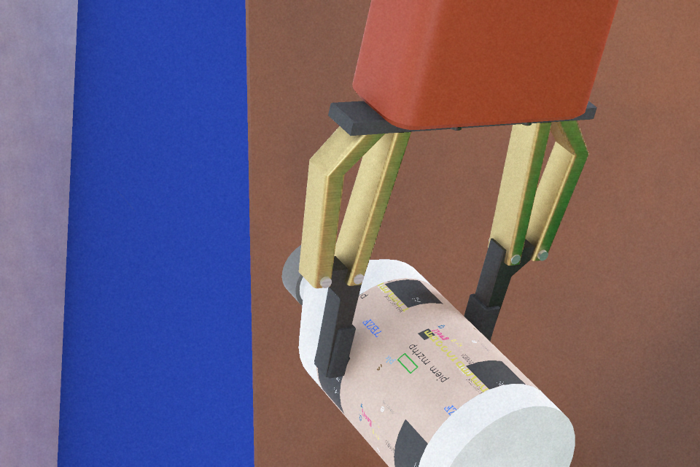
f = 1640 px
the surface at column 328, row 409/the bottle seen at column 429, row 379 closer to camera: bottle seen at column 429, row 379
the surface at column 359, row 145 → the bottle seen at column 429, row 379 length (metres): 0.099
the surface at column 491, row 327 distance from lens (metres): 0.707
